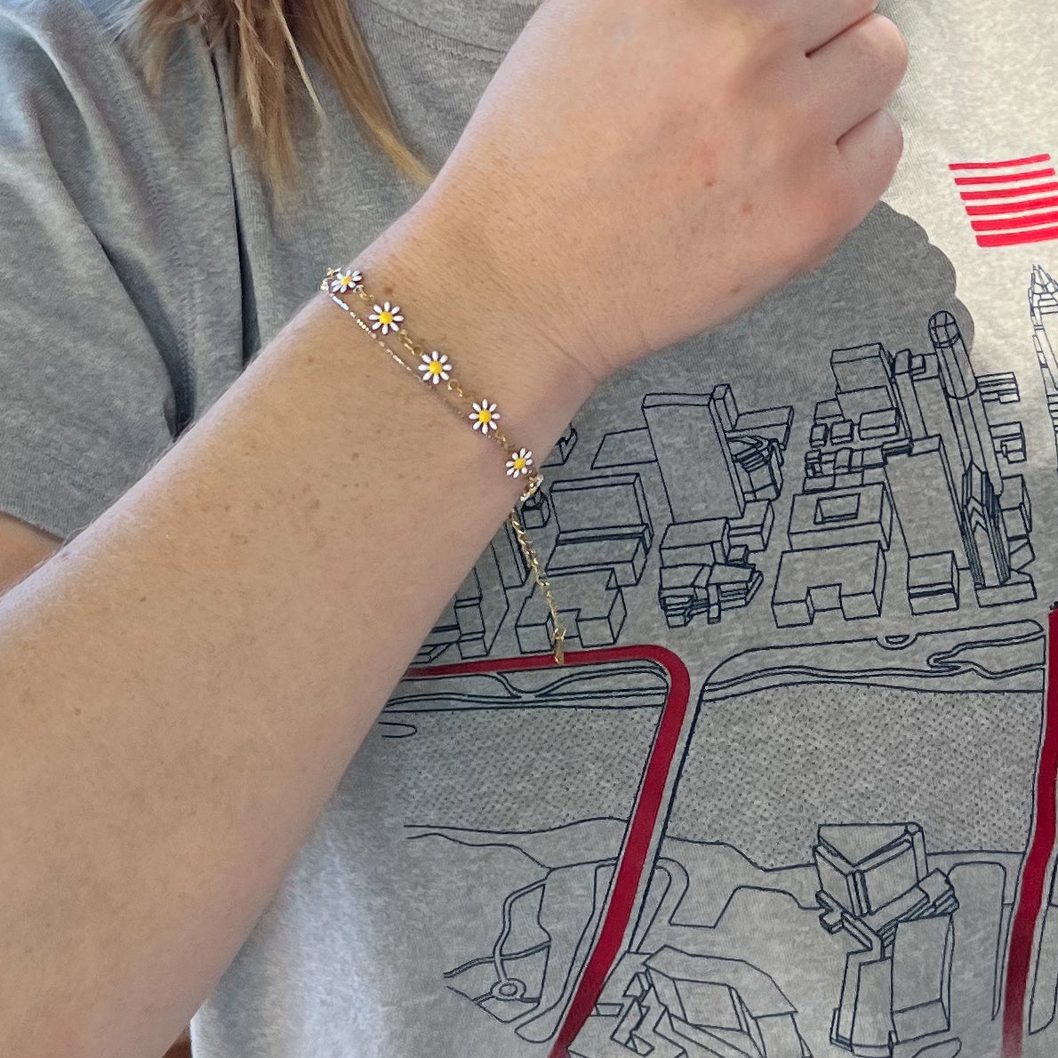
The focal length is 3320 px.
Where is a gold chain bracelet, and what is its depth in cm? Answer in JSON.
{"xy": [462, 400], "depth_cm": 78.7}
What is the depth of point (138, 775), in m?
0.754
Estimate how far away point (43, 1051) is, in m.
0.754
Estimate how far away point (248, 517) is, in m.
0.771
